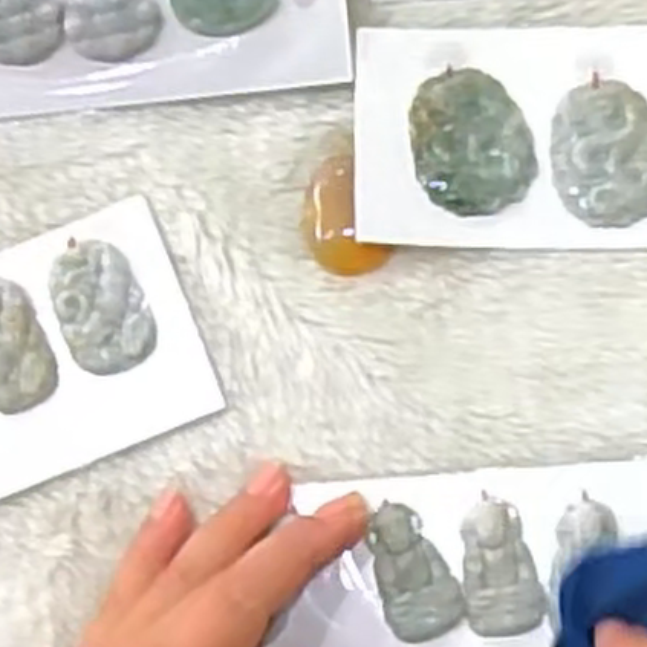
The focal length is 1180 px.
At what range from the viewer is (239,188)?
399mm

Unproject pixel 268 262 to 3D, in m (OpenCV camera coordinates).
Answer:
(-0.018, -0.020, 0.393)

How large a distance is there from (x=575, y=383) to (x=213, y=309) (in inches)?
4.82

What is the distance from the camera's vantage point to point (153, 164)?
15.88 inches

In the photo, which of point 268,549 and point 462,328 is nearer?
point 268,549

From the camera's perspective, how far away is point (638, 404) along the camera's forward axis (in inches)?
15.06

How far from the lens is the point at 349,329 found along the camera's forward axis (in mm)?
388

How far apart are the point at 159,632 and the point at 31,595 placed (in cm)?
6.4

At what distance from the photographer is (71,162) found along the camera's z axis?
405 millimetres

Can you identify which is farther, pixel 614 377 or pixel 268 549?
pixel 614 377

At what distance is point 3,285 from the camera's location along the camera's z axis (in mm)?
397

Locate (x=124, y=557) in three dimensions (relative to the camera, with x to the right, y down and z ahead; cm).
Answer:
(-6.4, 7.5, 38.2)

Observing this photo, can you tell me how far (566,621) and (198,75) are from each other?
0.711 feet

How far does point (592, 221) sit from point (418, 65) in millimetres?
80

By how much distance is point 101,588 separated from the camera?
15.05 inches

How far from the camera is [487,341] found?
0.388 metres

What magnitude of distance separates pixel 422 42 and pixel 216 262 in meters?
0.103

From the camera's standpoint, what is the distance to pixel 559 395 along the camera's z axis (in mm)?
385

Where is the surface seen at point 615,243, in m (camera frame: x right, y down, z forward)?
(0.097, -0.026, 0.389)

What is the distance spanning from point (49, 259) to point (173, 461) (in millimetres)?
80
